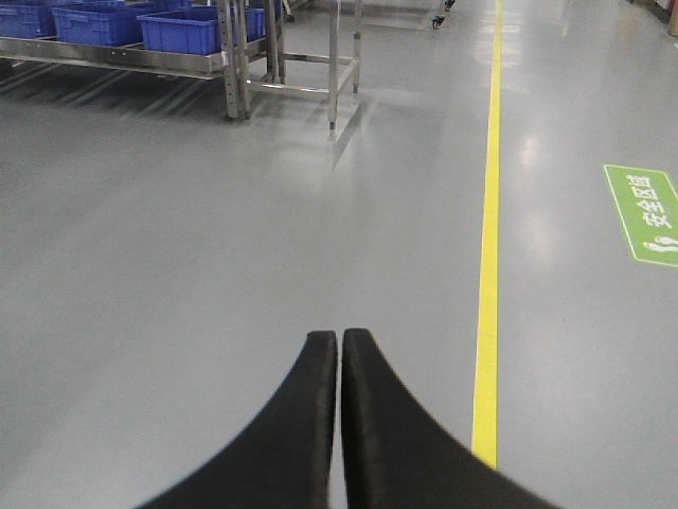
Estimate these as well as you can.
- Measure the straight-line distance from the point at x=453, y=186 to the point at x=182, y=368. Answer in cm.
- It's about 137cm.
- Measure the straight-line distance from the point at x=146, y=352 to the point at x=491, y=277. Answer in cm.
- It's about 108cm.
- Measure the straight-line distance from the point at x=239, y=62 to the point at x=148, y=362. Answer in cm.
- It's about 173cm.
